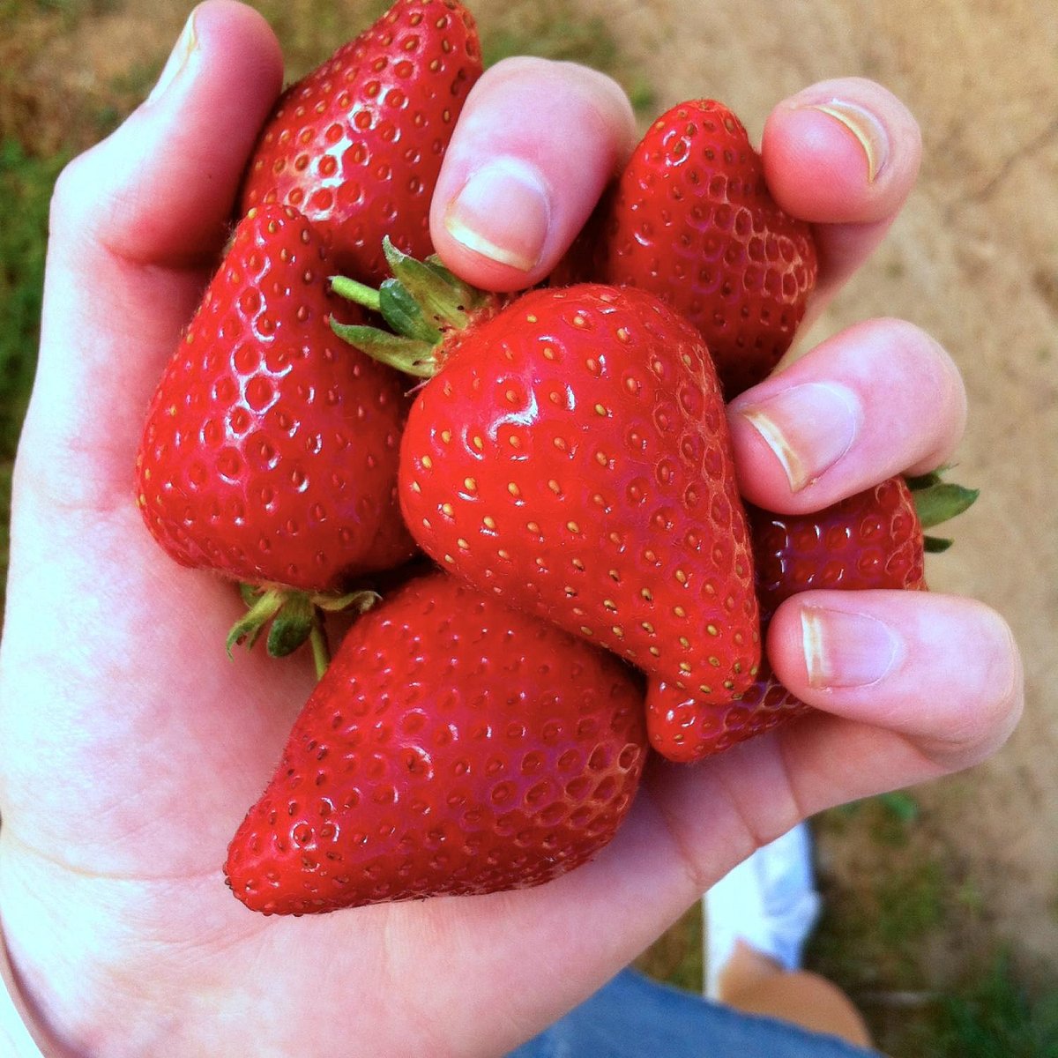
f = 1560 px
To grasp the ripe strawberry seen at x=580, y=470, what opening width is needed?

1.4 inches.

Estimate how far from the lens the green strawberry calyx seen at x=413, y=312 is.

7.0 inches.

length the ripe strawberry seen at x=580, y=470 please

2.4 inches.

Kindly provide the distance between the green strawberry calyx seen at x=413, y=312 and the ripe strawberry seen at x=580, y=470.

1.1 inches.

